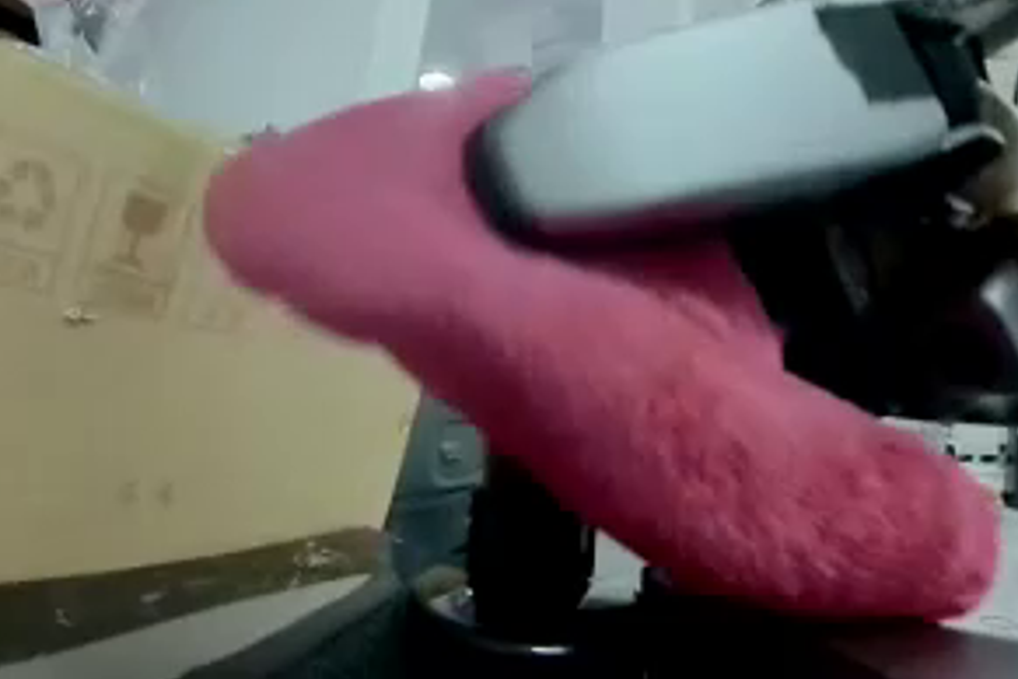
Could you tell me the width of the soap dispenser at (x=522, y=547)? 17 mm
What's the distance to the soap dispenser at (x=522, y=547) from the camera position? 68 mm
